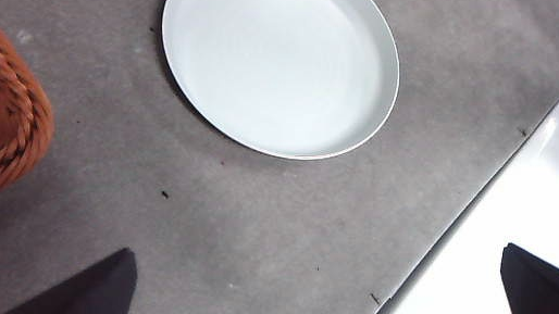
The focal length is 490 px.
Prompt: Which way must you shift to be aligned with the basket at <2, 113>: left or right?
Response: left

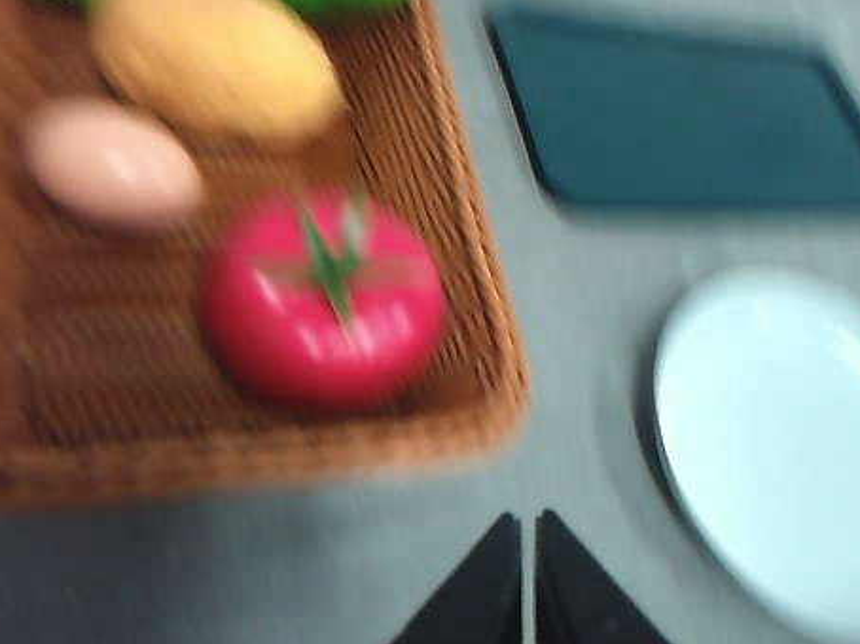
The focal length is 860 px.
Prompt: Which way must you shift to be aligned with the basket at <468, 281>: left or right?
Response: left

